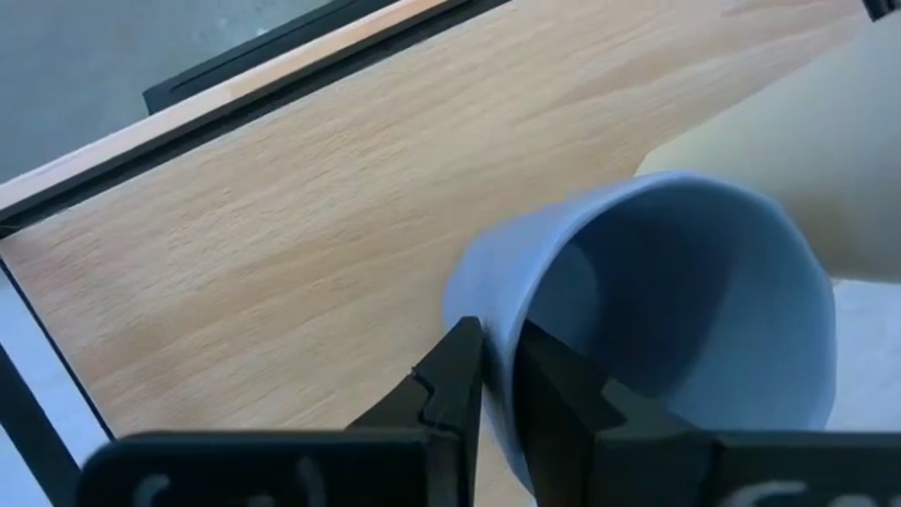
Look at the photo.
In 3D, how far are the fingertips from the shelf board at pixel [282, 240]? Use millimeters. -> 111
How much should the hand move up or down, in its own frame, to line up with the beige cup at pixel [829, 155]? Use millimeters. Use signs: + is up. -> 42
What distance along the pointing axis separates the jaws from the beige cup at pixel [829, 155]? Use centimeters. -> 1.6
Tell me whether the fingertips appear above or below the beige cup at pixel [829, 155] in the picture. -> below
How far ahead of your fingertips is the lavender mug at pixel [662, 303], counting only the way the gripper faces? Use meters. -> 0.040
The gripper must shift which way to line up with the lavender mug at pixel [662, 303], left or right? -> right
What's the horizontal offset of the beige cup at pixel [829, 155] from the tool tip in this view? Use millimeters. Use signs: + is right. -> 81
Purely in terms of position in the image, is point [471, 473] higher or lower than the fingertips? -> lower
